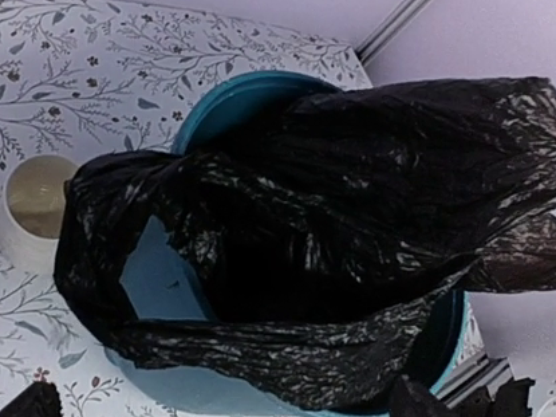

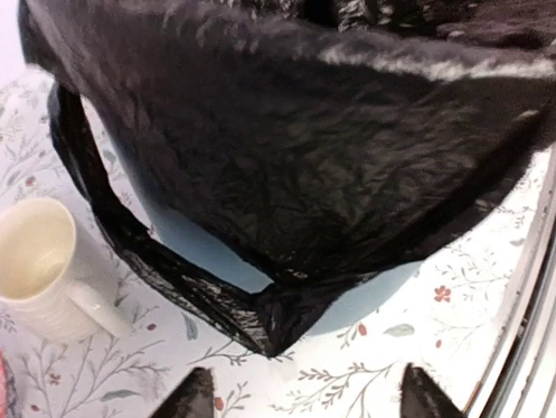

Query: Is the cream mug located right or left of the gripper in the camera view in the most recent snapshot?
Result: Left.
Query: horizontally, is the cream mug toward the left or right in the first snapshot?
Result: Left.
